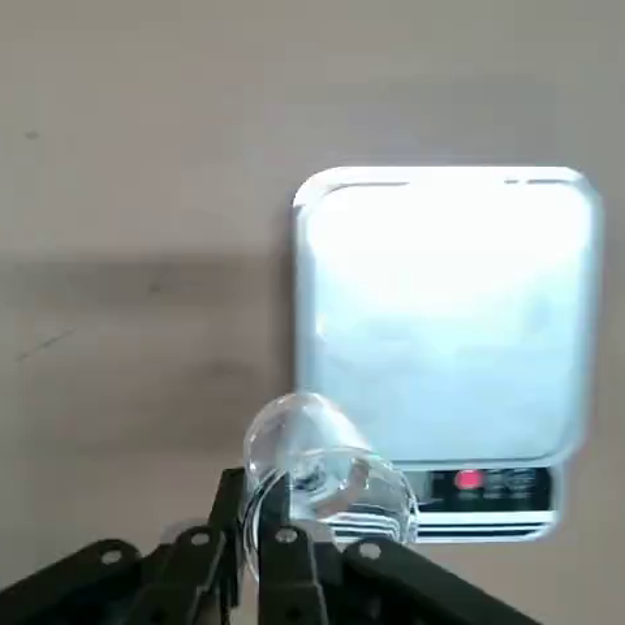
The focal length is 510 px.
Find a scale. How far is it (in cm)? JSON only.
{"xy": [448, 283], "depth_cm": 24.3}
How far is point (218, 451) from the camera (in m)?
0.29
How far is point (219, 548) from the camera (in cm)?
10.5
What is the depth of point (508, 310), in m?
0.24
